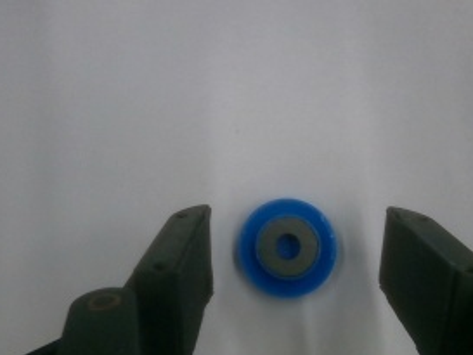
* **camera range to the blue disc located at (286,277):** 115 millimeters
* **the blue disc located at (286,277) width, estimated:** 30 millimeters
